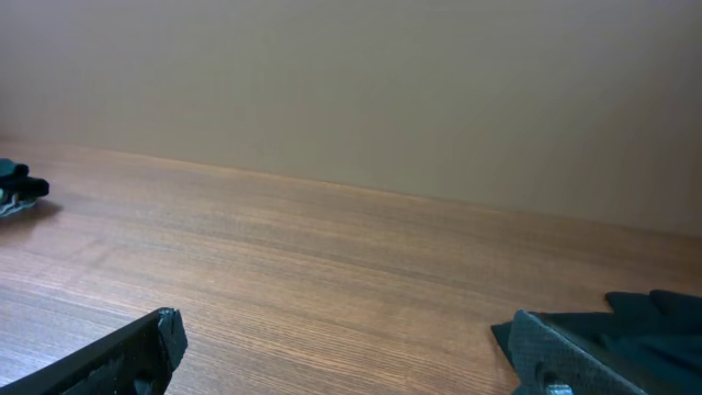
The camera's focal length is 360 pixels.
[request] Give the depth of the surface at (484, 247) relative to the camera.
A. 0.485 metres
B. 0.998 metres
[reply] A
[request] distance camera the surface at (682, 54)
A. 0.458 metres
B. 1.255 metres
C. 0.758 metres
D. 2.079 metres
[reply] A
[request] depth of the surface at (377, 157)
A. 0.615 metres
B. 1.030 metres
[reply] A
[request] Which of the surface at (397, 61) and the surface at (306, 259) is the camera farther from?
A. the surface at (397, 61)
B. the surface at (306, 259)
[reply] A
[request] The surface at (699, 282) — depth?
A. 0.790 metres
B. 0.442 metres
[reply] B
[request] If I'm looking through this camera, how far away is the surface at (627, 271)?
A. 0.798 metres
B. 0.455 metres
C. 0.259 metres
[reply] B
